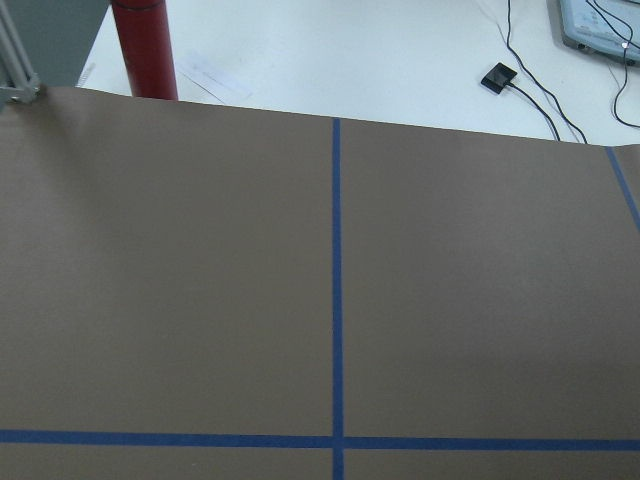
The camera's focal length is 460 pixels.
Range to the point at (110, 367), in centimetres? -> Somewhere near 42.6 cm.
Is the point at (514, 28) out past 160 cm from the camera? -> no
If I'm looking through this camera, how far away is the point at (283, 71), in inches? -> Somewhere near 31.0 in.
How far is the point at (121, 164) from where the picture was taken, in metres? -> That's 0.536 m.
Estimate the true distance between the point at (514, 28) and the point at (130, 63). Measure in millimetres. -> 763 mm
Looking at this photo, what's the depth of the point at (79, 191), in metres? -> Roughly 0.511 m.
